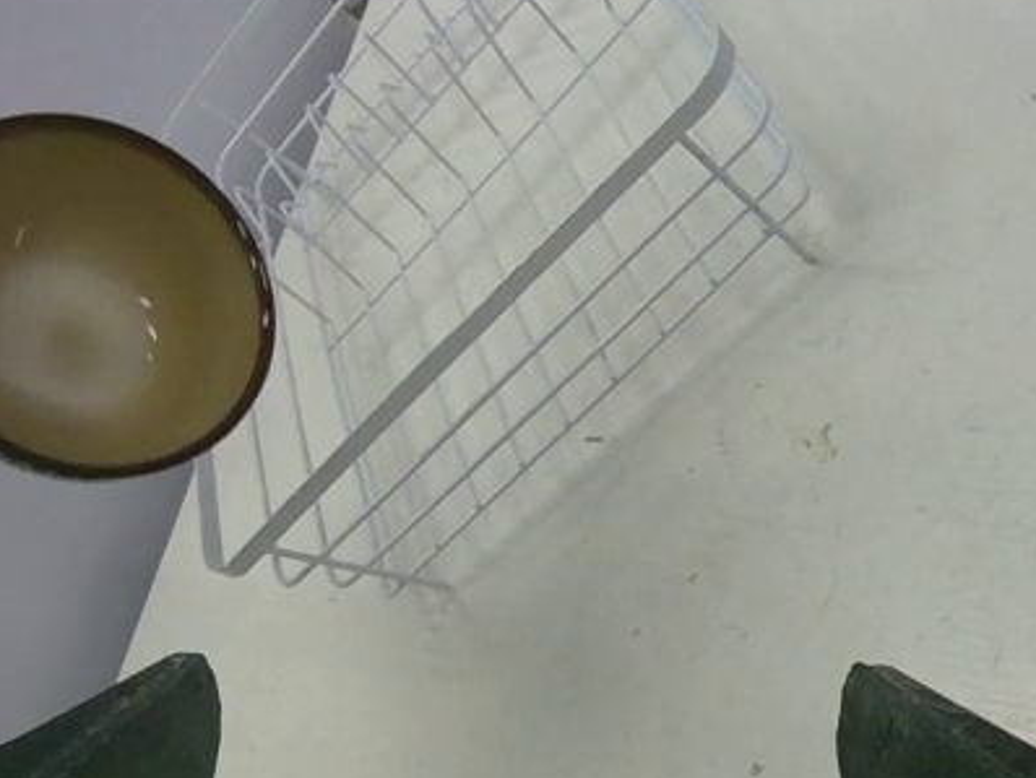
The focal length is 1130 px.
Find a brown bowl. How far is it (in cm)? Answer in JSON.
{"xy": [63, 225], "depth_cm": 35.2}
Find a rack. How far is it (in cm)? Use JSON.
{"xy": [506, 167], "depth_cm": 65.8}
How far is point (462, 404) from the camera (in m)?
0.612
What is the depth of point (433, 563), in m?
0.583
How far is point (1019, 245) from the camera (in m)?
0.407
